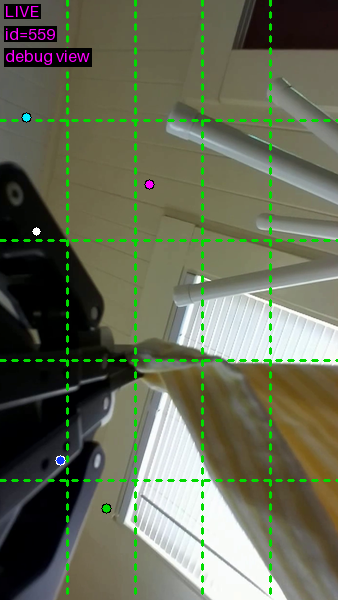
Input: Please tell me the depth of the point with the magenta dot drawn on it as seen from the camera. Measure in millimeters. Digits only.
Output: 1146
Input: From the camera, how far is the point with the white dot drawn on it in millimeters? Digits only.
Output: 92
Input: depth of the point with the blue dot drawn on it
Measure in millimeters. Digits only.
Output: 94
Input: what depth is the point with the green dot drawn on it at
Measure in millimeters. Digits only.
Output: 1310
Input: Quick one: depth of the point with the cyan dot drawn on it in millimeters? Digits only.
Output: 1261
